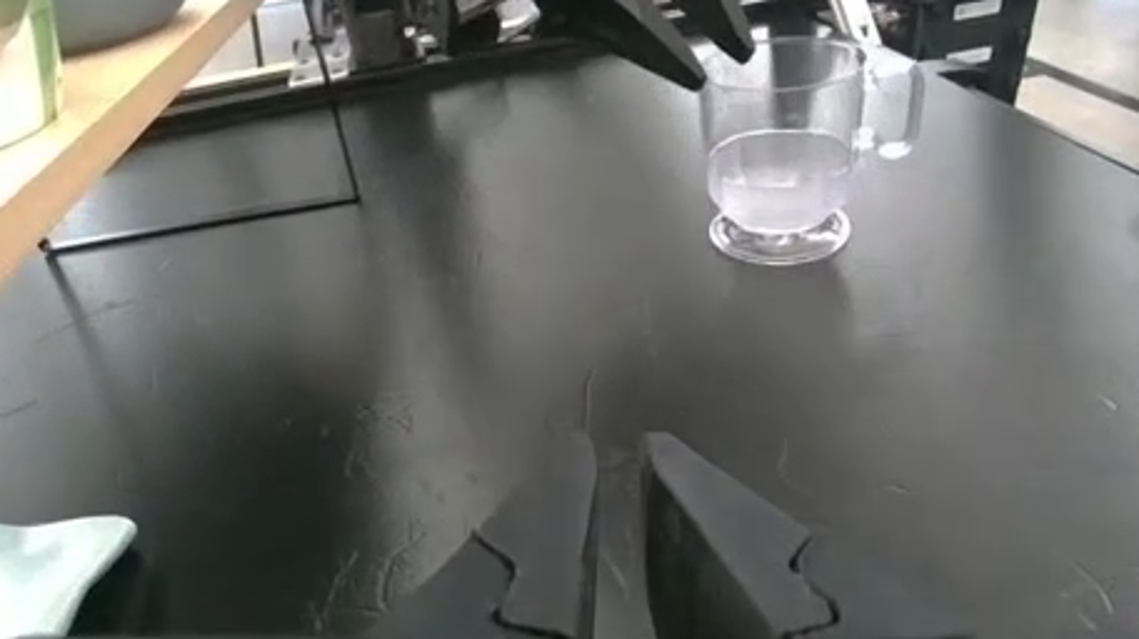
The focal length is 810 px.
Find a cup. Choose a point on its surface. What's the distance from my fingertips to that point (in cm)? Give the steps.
Where the fingertips would meet: at (619, 477), depth ≈ 11.0 cm
Cup: at (805, 106), depth ≈ 33.1 cm
Ahead = object depth − fingertip depth = 33.1 − 11.0 = 22.1 cm
Right of the fingertips ≈ 9.7 cm
Down from the fingertips ≈ -11.4 cm
Straight-line distance = √(ahead² + right² + down²) = √(22.1² + 9.7² + (-11.4)²) = 26.7 cm
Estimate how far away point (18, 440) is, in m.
0.335
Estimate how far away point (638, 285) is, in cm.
37.0
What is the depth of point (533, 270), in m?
0.394
